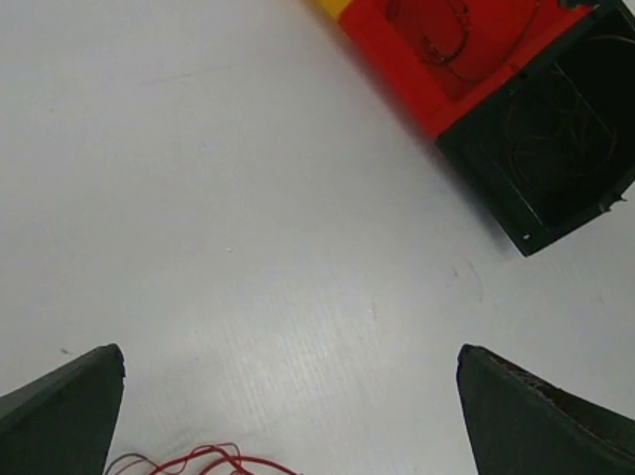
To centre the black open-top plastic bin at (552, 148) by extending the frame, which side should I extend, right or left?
Right.

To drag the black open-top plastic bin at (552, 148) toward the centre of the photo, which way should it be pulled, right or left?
Left.

